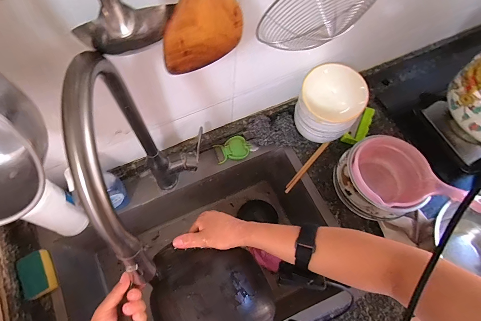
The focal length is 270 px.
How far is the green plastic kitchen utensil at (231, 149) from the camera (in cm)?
67.9
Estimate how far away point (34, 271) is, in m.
0.56
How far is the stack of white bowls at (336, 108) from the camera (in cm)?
63.2
